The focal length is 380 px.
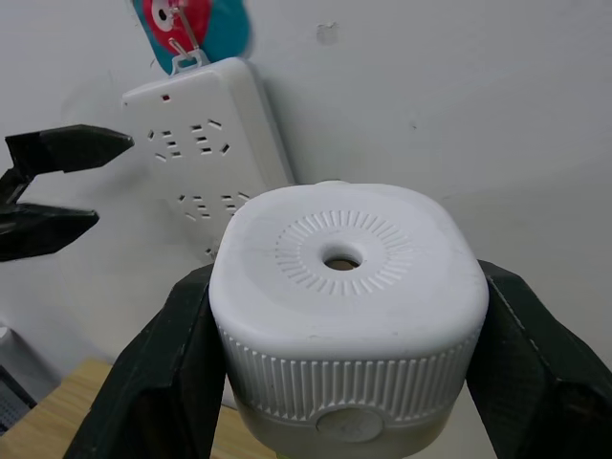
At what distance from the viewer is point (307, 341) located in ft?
0.20

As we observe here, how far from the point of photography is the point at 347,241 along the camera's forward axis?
0.09 m

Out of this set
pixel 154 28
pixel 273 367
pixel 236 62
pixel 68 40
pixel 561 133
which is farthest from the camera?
pixel 68 40

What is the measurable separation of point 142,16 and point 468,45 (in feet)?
0.58

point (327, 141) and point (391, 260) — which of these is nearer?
point (391, 260)

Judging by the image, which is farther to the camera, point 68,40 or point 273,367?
point 68,40

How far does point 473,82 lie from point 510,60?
0.01 meters

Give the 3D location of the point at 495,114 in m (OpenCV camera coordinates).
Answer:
(0.079, -0.049, 0.156)

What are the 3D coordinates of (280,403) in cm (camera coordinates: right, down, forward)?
(-0.5, 3.2, 7.0)

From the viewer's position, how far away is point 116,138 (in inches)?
9.50

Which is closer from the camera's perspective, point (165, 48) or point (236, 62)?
point (236, 62)

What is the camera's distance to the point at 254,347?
0.07 meters

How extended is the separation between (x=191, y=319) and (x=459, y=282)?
0.167ft

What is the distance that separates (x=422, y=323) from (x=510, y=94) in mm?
128

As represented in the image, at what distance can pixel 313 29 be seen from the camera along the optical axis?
0.17 m

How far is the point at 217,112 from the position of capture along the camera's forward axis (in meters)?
0.18

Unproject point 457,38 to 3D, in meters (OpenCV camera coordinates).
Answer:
(0.060, -0.077, 0.148)

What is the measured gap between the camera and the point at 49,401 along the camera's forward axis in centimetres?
58.7

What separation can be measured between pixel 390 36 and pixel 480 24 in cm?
3.6

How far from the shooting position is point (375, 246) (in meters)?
0.09

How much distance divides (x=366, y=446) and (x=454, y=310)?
1.29 inches

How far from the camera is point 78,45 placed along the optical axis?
0.818 feet

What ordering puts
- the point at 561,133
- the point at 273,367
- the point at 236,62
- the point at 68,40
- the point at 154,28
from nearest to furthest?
the point at 273,367 < the point at 561,133 < the point at 236,62 < the point at 154,28 < the point at 68,40
